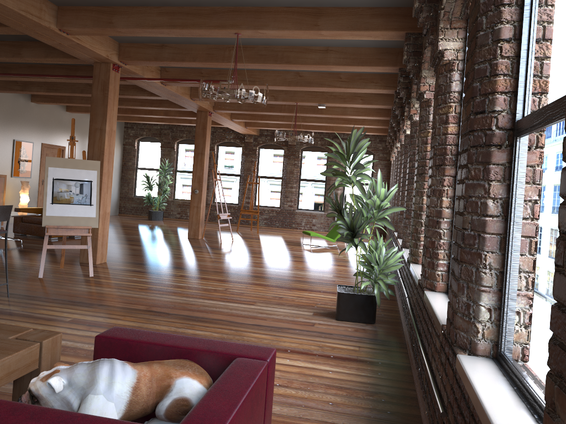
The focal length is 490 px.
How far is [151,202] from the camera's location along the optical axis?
16.5 meters

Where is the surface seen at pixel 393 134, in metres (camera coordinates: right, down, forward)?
(2.47, -1.22, 10.96)

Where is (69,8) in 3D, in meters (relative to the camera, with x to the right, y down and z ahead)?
(-2.59, -2.21, 5.95)

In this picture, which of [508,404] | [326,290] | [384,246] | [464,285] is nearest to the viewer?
[508,404]

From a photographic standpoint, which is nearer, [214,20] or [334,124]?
[214,20]

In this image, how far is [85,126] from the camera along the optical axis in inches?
596

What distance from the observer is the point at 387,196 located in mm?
5020

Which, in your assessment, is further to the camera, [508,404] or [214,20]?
[214,20]

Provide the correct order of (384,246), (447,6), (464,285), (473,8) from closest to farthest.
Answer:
(464,285) → (473,8) → (447,6) → (384,246)

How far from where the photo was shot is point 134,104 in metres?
12.1

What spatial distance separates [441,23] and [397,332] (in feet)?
9.82

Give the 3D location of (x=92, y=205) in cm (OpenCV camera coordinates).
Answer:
(-262, 22, 673)

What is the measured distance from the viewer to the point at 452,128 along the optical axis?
3.59 m

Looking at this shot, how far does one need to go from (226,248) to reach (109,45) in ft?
16.0

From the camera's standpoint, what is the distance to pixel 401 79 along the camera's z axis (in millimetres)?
6655

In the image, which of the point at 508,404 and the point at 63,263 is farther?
the point at 63,263

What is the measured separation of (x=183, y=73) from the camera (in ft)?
28.8

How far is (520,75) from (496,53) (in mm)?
153

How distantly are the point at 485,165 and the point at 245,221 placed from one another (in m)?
14.6

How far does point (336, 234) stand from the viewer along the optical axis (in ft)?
39.0

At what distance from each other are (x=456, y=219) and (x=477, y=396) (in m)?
0.97

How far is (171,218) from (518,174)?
1580 centimetres

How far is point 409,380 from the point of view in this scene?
12.0 feet
